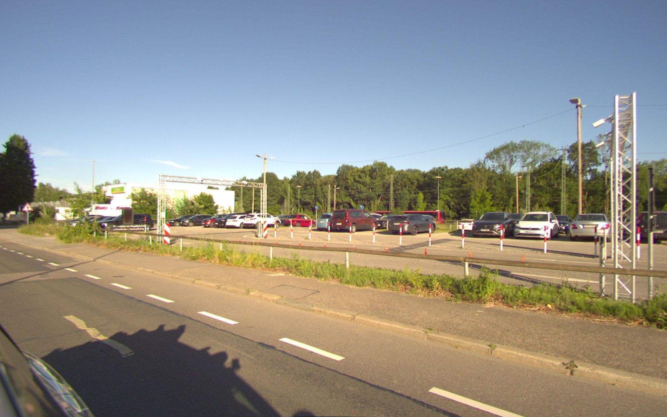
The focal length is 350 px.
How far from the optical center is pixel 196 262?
12296 mm

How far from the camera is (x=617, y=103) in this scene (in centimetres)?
642

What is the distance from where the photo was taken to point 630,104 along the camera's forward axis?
20.7 feet

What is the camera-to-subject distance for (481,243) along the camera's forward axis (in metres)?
16.9

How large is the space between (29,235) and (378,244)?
30.8m

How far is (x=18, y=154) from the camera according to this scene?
57102mm

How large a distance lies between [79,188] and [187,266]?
16766 millimetres

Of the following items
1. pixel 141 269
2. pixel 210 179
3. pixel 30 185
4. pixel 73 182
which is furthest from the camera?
pixel 30 185

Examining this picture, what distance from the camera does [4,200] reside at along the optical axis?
56175mm

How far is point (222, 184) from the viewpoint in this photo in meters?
20.4

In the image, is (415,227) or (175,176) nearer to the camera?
(175,176)

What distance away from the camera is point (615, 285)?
7317 millimetres

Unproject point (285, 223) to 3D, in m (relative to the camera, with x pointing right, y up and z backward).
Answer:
(-4.88, -1.79, -39.34)

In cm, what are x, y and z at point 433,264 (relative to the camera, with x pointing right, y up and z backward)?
(309, -165, -1020)

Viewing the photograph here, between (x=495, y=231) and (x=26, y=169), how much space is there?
2811 inches

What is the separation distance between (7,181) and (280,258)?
66845mm

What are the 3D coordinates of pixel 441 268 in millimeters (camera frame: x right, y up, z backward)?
(3116, -1635, -9558)

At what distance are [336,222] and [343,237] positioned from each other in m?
5.15

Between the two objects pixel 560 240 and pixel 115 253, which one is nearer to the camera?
pixel 115 253

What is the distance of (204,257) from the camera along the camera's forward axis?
12.8 metres

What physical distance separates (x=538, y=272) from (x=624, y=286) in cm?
174

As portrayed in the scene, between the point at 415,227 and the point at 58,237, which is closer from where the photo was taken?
the point at 415,227

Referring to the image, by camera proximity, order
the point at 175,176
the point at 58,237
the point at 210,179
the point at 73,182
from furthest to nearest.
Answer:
the point at 58,237
the point at 73,182
the point at 210,179
the point at 175,176
